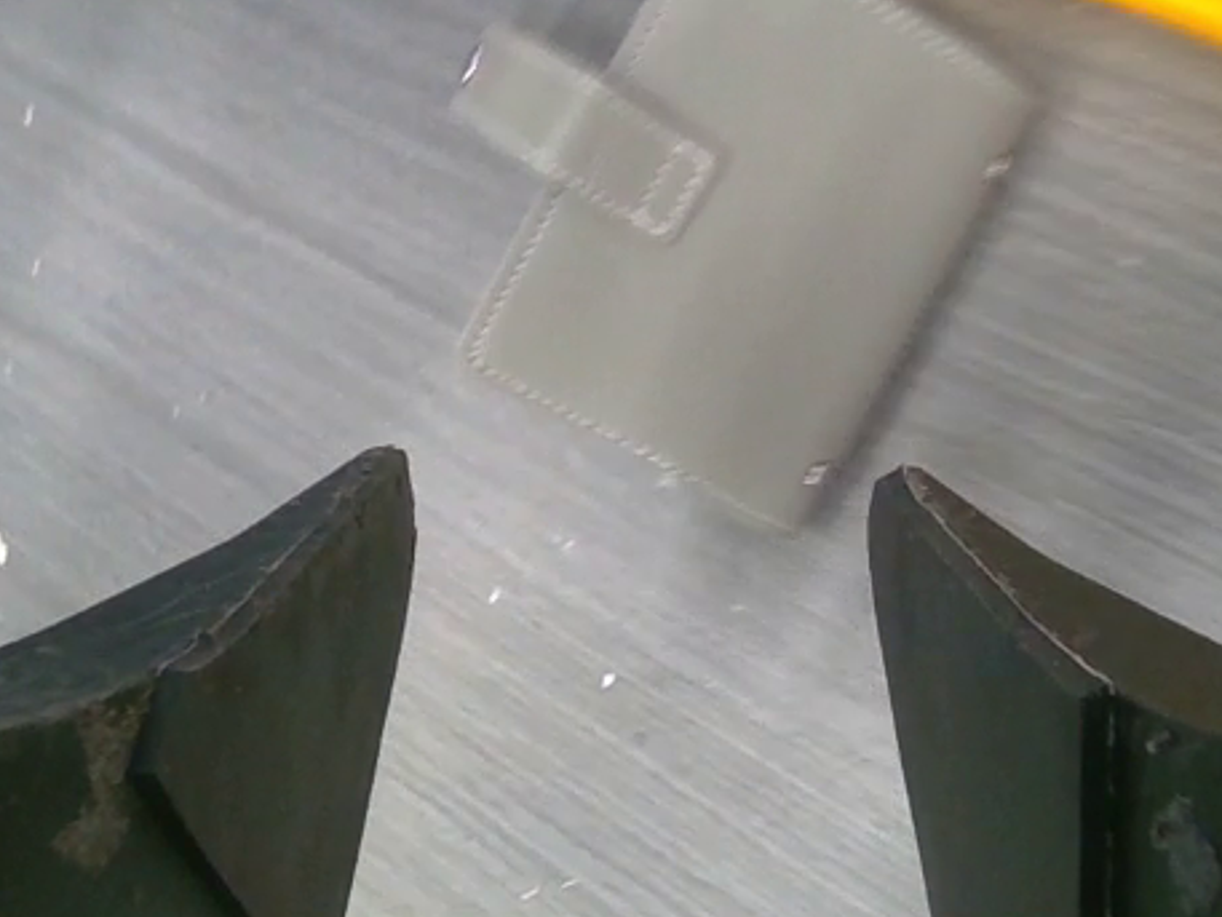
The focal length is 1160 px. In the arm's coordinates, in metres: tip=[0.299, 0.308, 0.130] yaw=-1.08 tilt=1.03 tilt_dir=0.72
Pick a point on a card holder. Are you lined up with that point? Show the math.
Card holder: at (784, 140)
Spot straight below the gripper: (818, 486)
Offset right in the picture ≈ 0.000 m
Offset up in the picture ≈ 0.067 m
Picture right, in the arm's axes = (cos(yaw), sin(yaw)) = (cos(-1.08), sin(-1.08)) = (0.471, -0.882)
Picture up, in the arm's axes = (-sin(yaw), cos(yaw)) = (0.882, 0.471)
Move = offset right · picture right + offset up · picture up = 0.000 · (0.471, -0.882) + 0.067 · (0.882, 0.471) = (0.059, 0.032) m
New position = tip + move = (0.299, 0.308) + (0.059, 0.032) = (0.358, 0.340) m
Length of the move = √(0.059² + 0.032²) = 0.067 m
Lined up (within 0.02 m)? 0.067 ≥ 0.02, so no
